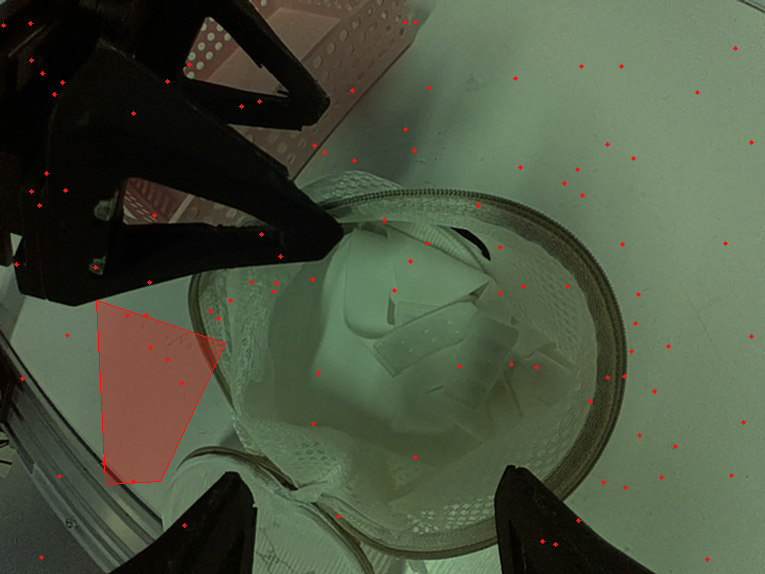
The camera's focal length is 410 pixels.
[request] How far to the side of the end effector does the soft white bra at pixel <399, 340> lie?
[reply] right: 1.0 cm
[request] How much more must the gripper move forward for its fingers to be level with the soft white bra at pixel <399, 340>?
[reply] 8.1 cm
